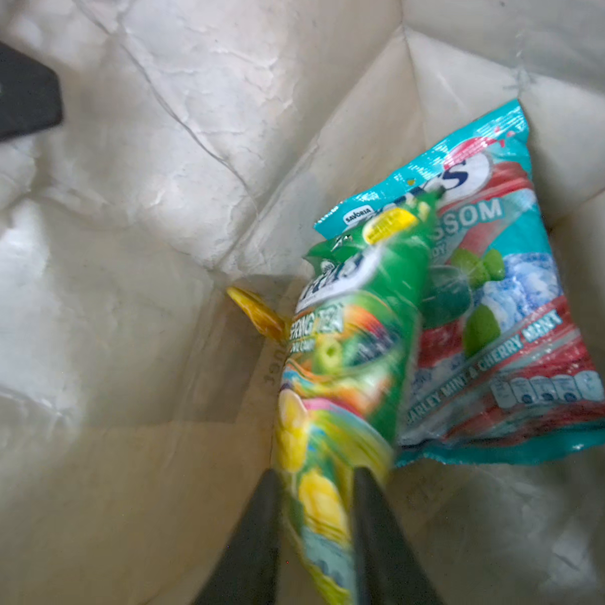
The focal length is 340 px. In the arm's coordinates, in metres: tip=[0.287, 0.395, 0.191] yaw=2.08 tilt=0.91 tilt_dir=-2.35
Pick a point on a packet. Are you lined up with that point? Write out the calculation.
Packet: at (508, 398)
Spot straight below the gripper: (319, 486)
Offset right in the image ≈ 0.066 m
Offset up in the image ≈ 0.027 m
Image right, in the arm's axes = (cos(yaw), sin(yaw)) = (cos(2.08), sin(2.08)) = (-0.487, 0.873)
Image up, in the arm's axes = (-sin(yaw), cos(yaw)) = (-0.873, -0.487)
Move = offset right · image right + offset up · image up = 0.066 · (-0.487, 0.873) + 0.027 · (-0.873, -0.487) = (-0.056, 0.044) m
New position = tip + move = (0.287, 0.395) + (-0.056, 0.044) = (0.231, 0.439) m
Length of the move = √((-0.056)² + 0.044²) = 0.071 m
Lined up (within 0.02 m)? 0.071 ≥ 0.02, so no
